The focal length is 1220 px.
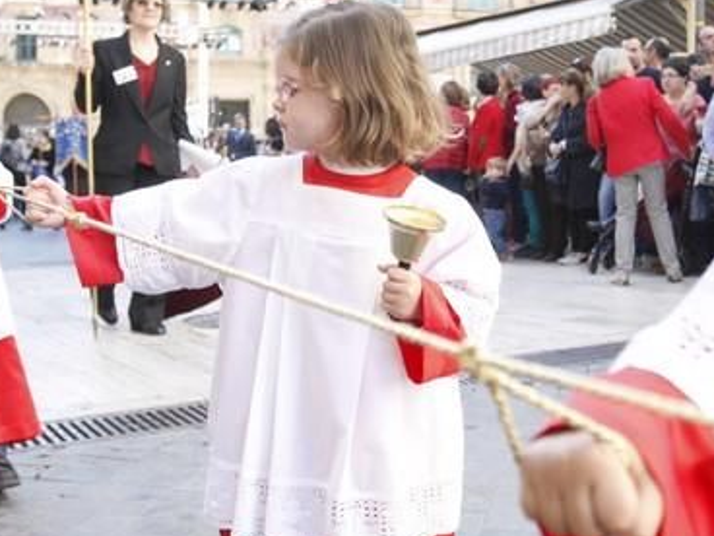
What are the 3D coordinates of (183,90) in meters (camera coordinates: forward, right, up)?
(7.38, -1.05, 1.08)

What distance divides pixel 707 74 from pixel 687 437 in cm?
987

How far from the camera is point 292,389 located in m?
2.48

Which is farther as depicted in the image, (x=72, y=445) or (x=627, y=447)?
(x=72, y=445)

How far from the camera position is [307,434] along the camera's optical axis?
8.09ft

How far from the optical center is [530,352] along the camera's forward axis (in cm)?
675

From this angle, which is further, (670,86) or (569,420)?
(670,86)

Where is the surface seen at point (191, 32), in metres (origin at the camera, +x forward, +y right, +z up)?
(34.75, -4.71, 6.73)

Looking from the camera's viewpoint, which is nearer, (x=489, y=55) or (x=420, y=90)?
(x=420, y=90)

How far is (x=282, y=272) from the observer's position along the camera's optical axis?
2.54m

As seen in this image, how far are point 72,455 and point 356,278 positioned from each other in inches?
106

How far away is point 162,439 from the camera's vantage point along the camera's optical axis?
507 centimetres

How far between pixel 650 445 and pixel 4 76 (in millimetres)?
46825

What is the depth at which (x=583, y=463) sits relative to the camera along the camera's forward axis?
1.04 meters

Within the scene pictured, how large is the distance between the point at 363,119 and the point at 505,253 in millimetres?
10413

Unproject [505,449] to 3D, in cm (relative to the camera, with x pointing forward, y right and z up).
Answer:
(471, 57, -70)

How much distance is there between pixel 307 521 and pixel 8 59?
45.3 metres

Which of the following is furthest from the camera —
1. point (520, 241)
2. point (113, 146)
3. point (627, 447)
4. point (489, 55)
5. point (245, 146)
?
point (245, 146)

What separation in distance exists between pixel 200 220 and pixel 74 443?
8.60 feet

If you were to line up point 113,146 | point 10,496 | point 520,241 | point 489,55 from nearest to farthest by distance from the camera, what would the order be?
point 10,496 < point 113,146 < point 520,241 < point 489,55

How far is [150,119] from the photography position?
7.34 m

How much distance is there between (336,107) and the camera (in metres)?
2.50

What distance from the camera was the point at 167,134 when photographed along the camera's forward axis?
7407mm
